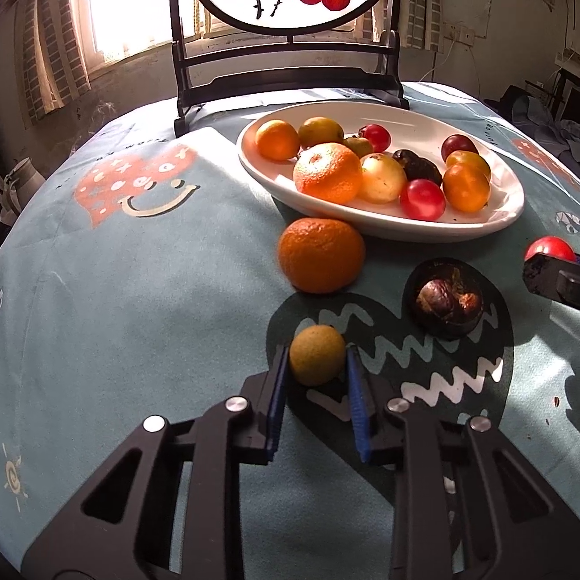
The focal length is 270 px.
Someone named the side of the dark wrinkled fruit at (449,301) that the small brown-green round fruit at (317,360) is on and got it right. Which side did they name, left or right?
left
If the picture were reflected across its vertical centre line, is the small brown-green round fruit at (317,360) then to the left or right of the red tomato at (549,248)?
right
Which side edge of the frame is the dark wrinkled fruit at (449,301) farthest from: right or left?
left
